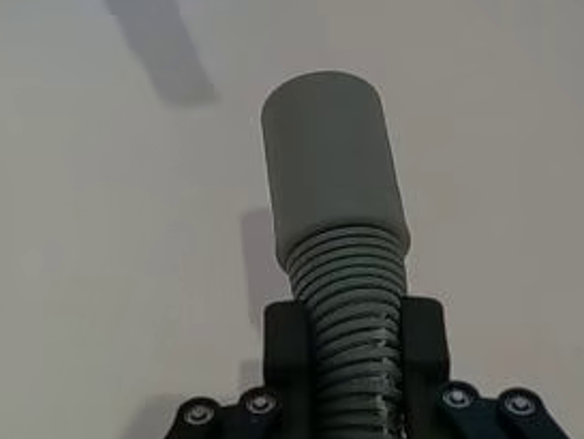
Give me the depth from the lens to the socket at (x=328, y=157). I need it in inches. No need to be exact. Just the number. 7
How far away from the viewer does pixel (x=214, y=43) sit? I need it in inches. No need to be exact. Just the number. 13
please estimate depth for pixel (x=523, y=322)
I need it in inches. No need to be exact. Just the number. 11
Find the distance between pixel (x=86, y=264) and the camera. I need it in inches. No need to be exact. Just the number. 10
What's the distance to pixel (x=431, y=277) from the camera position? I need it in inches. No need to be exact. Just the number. 11
